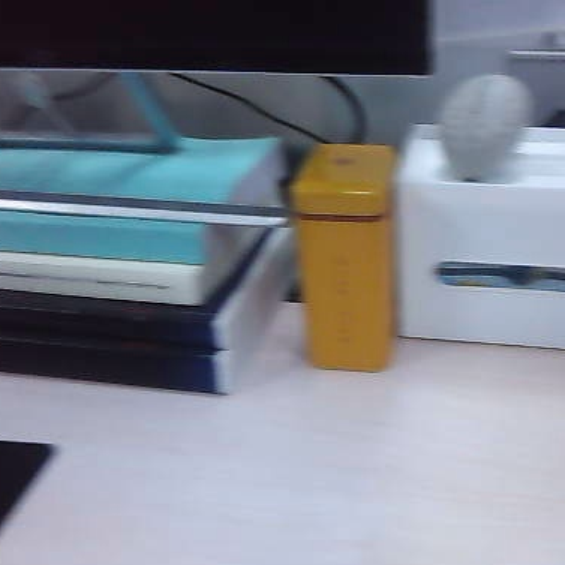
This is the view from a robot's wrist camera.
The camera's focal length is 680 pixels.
Q: Does the yellow tin surpass 10 centimetres in width?
A: no
Q: Please tell me the depth of the yellow tin as seen from the camera.
A: 42.9 centimetres
Q: What distance is the books from the camera at?
A: 47.7 centimetres
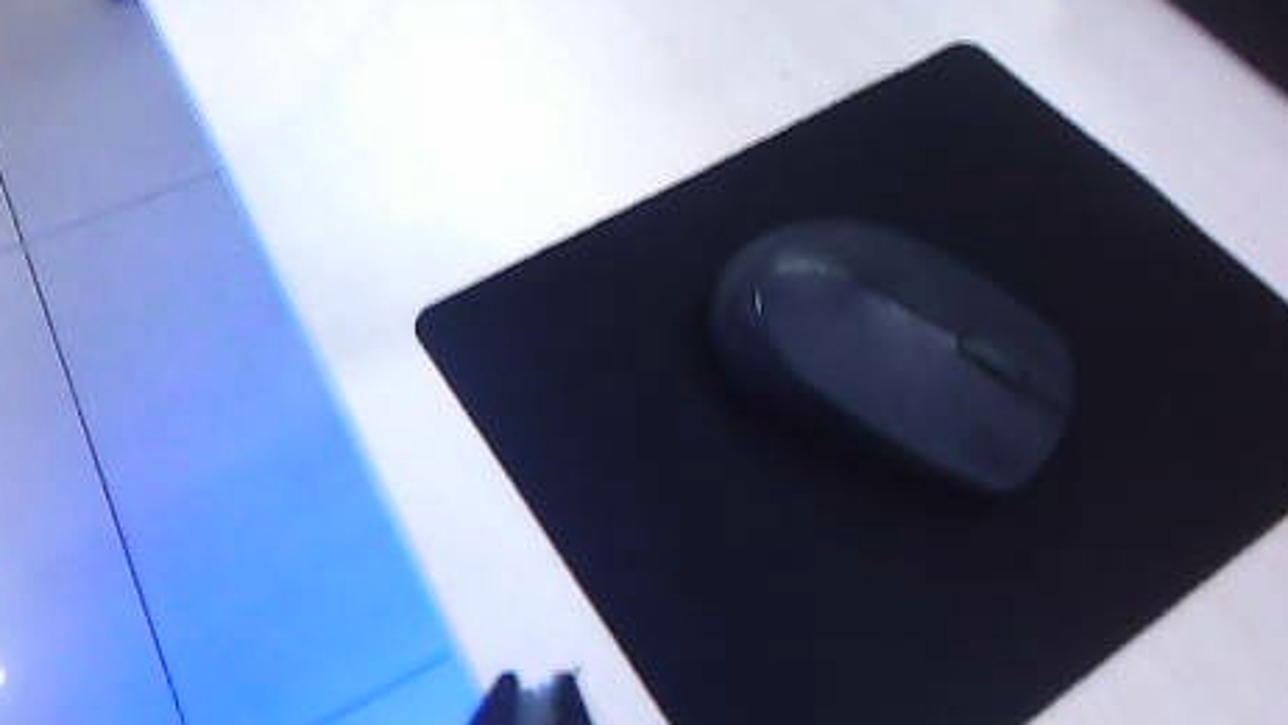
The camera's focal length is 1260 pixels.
Q: Please tell me the depth of the mouse as seen from the camera.
A: 32.6 centimetres
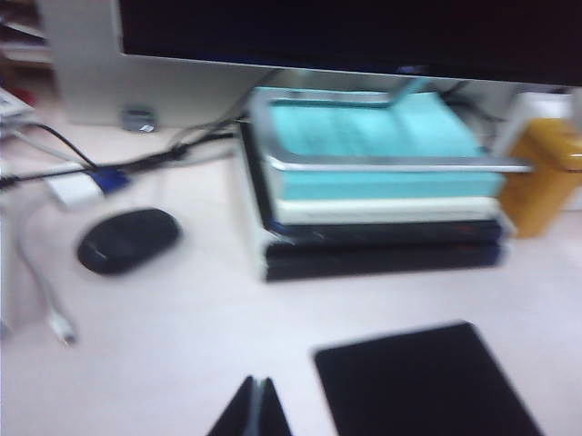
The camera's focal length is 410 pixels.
Q: Please tell me the depth of the mouse as seen from the camera.
A: 39.2 centimetres
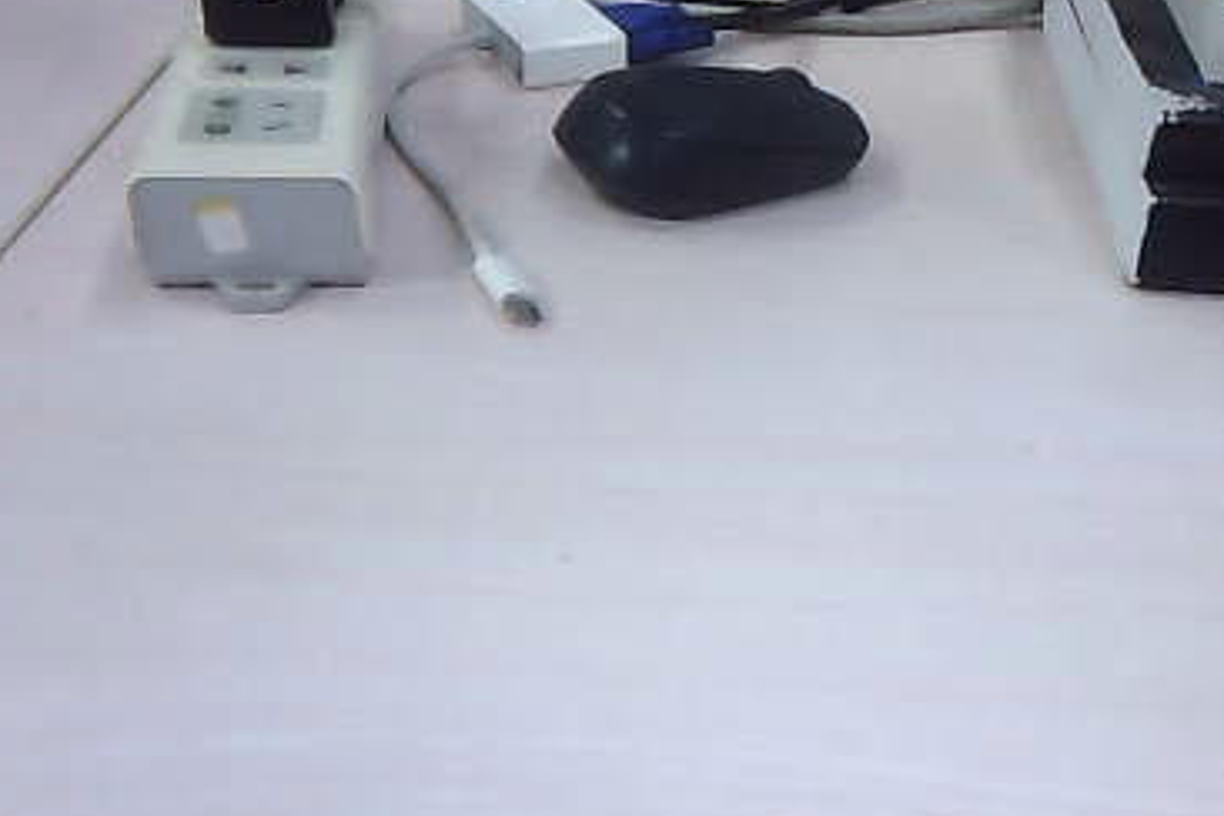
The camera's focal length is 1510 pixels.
Q: Please tell me the depth of the white power strip as seen from the camera.
A: 38.4 centimetres
